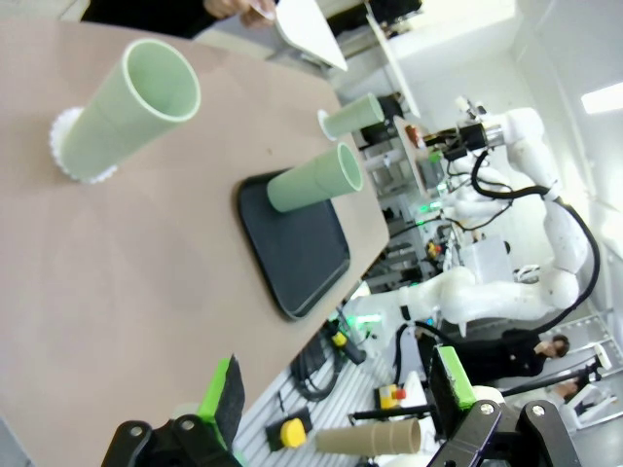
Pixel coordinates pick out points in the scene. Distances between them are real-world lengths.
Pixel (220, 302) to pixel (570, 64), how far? 404.7 cm
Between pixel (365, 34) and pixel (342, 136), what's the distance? 308.0 cm
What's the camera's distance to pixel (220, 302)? 47.6 cm
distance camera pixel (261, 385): 49.0 cm
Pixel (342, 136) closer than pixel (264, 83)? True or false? False
